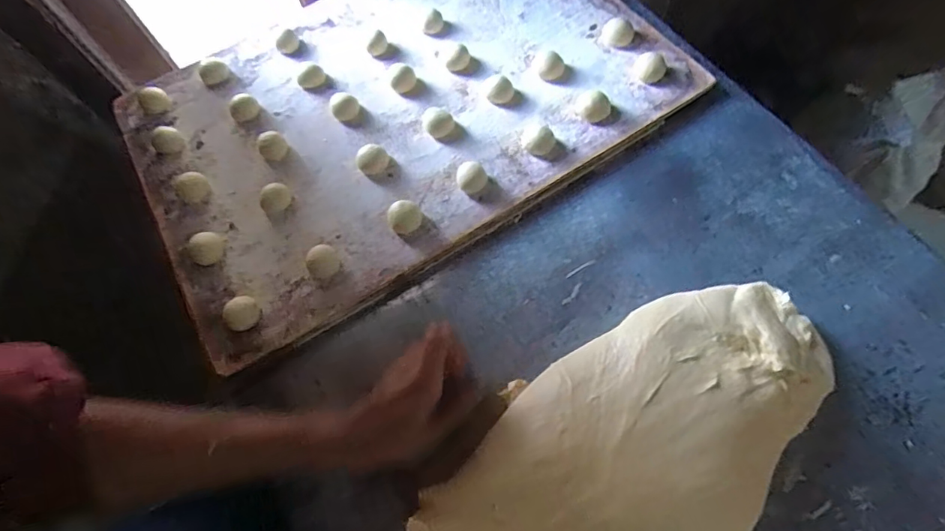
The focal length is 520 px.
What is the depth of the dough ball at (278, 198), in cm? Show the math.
Endpoints: (260, 198), (292, 198)
True size ≈ 3.5 cm
Apparent size = 292 − 260 = 32 px
Distance = focal length × true size ÷ apparent size = 520 × 3.5 ÷ 32 = 56.9 cm
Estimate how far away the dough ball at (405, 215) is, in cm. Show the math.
Endpoints: (386, 217), (424, 217)
True size ≈ 3.8 cm
Apparent size = 424 − 386 = 38 px
Distance = focal length × true size ÷ apparent size = 520 × 3.8 ÷ 38 = 52.0 cm
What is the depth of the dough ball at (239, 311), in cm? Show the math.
Endpoints: (221, 313), (261, 313)
True size ≈ 3.8 cm
Apparent size = 261 − 221 = 40 px
Distance = focal length × true size ÷ apparent size = 520 × 3.8 ÷ 40 = 49.4 cm
